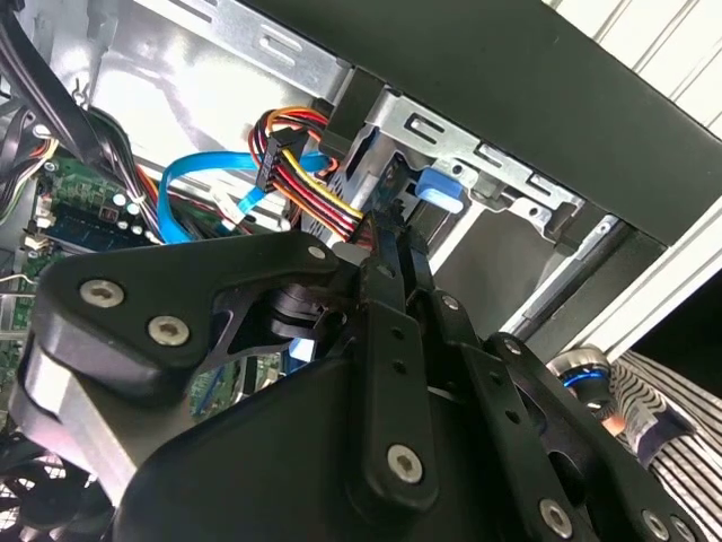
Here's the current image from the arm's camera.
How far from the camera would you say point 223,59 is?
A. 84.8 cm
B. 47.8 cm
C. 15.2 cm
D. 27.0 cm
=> D
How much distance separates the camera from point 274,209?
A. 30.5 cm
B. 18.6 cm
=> A
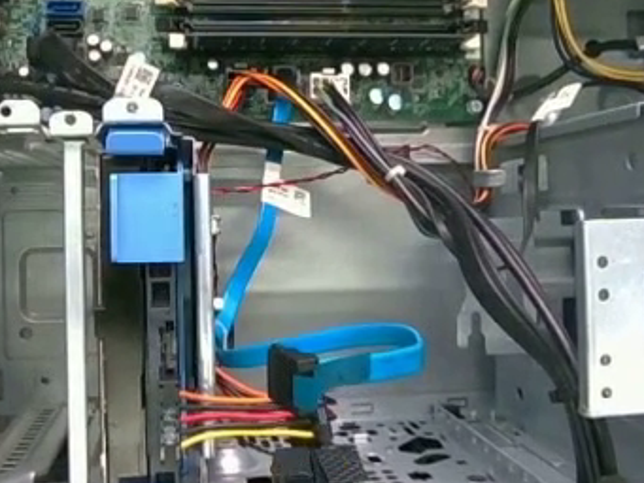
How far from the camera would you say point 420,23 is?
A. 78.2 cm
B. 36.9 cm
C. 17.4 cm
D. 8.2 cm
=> B
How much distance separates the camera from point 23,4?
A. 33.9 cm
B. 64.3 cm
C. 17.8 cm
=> A
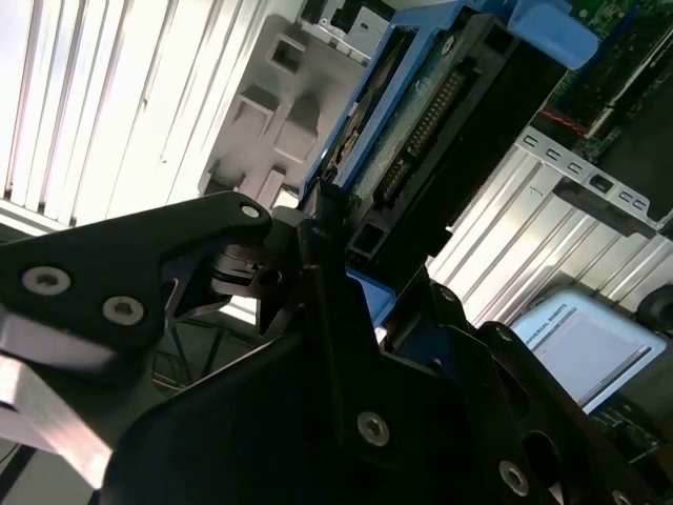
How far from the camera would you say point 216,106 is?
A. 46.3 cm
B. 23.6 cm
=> A
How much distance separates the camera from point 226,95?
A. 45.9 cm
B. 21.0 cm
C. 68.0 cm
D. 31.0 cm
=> A
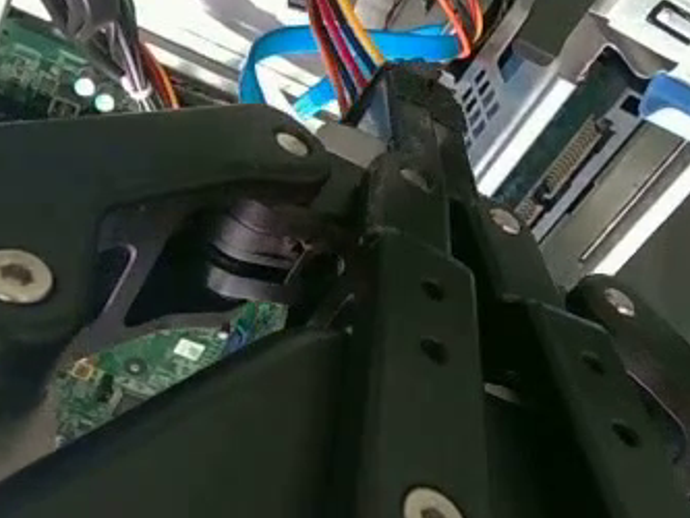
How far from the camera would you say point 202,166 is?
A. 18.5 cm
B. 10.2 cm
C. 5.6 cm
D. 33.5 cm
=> B
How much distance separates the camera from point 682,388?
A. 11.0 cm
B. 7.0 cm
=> A
